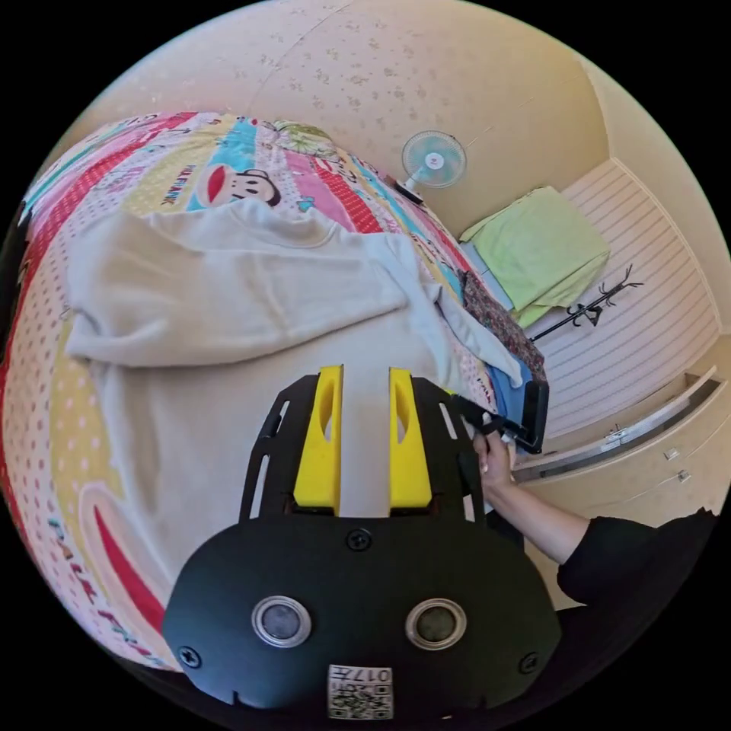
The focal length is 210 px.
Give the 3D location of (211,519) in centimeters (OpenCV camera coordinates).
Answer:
(-10.6, 9.9, 10.1)

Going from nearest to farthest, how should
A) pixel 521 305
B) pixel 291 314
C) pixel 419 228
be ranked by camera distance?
pixel 291 314
pixel 419 228
pixel 521 305

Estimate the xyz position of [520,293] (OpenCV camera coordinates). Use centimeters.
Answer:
(124.9, -65.3, 144.5)

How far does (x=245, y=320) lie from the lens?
170 millimetres

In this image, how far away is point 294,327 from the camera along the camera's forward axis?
0.657 ft

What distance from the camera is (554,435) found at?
1643mm

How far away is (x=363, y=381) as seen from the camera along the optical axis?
0.758 feet

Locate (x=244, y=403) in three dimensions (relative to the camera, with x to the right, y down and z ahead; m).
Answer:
(-0.097, 0.024, 0.152)

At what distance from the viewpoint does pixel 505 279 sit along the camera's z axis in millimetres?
1503

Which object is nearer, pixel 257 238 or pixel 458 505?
pixel 458 505

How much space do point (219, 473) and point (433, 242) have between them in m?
0.916

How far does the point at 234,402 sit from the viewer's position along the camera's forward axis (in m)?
0.147

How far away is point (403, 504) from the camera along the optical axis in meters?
0.060

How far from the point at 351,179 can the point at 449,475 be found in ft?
3.055

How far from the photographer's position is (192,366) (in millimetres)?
136

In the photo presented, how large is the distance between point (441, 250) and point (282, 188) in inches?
24.38

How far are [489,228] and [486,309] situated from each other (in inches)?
61.76

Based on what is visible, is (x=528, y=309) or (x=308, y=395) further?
(x=528, y=309)

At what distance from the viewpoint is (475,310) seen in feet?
1.884

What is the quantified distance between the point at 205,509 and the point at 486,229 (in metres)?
2.306

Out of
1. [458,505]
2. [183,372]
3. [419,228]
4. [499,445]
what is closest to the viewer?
[458,505]

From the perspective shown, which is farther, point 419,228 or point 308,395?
point 419,228

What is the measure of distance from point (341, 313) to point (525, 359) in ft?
2.411
